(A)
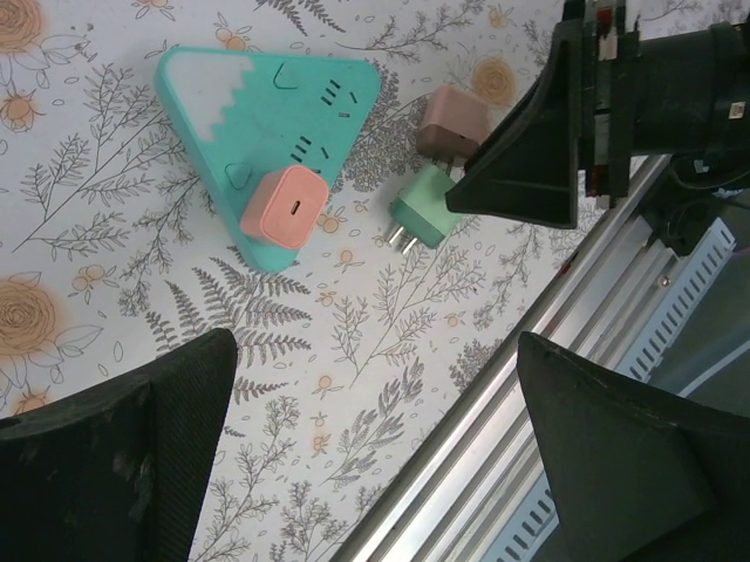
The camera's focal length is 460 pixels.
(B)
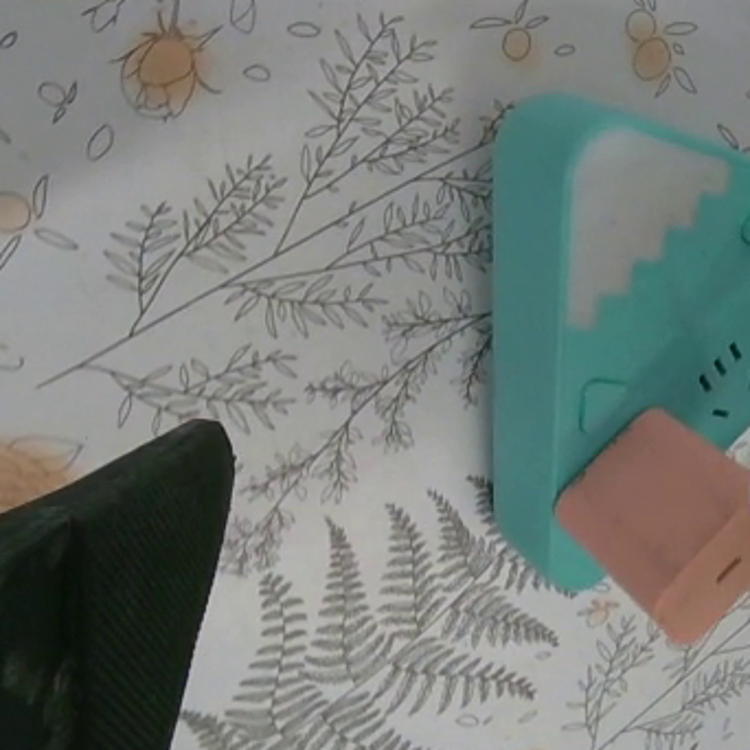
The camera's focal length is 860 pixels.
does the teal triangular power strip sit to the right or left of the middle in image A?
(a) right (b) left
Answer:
(b) left
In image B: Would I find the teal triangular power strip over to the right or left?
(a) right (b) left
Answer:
(a) right
